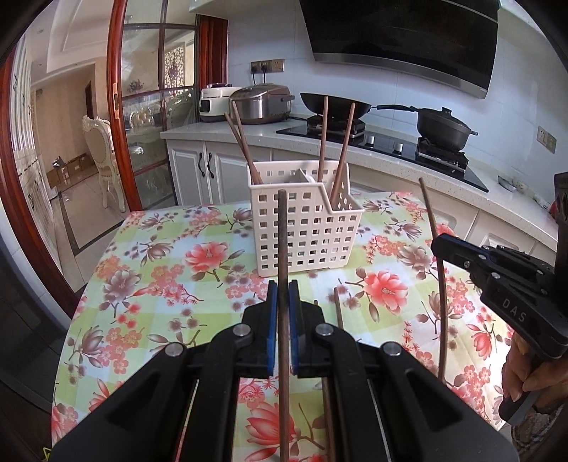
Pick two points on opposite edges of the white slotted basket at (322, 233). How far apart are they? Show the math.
Physical span: about 16.1 cm
Edge pixels: (301, 160), (313, 269)
Apparent span = sqrt((313 - 301)^2 + (269 - 160)^2) = 110 px
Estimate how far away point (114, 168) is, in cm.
164.5
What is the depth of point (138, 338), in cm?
21.9
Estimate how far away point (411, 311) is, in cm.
26.6
